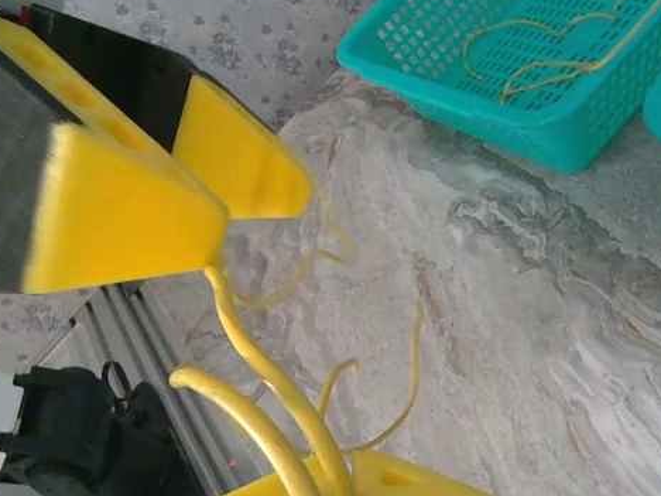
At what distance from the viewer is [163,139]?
0.209 metres

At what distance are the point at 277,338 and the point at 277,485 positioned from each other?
435mm

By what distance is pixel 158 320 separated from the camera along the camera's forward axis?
24.62 inches

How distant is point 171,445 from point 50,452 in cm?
13.2

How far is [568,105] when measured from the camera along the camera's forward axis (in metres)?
0.333

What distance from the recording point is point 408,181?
1.727 feet

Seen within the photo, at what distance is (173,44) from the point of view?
0.651 m

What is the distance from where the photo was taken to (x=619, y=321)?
0.350 meters

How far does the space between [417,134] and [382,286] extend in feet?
0.567

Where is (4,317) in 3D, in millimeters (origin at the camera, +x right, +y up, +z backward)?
(-404, -86, -685)

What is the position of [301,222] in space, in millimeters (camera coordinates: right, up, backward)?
(-30, 26, -579)

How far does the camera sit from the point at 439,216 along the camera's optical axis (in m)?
0.481

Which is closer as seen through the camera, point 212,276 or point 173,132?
point 212,276

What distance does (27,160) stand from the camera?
10.1 centimetres

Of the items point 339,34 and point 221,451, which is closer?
point 221,451

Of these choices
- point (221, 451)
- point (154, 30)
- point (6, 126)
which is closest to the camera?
point (6, 126)

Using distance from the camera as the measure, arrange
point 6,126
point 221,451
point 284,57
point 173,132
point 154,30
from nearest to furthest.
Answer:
point 6,126 < point 173,132 < point 221,451 < point 154,30 < point 284,57

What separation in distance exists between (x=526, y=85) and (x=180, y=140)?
39.4 cm

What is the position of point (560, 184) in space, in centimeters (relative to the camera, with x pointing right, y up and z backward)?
(18.1, 5.0, -43.2)

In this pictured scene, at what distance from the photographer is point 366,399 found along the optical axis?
16.58 inches

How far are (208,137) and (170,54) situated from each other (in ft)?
0.109

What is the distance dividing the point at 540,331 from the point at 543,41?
30.0cm

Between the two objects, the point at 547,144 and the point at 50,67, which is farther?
the point at 547,144
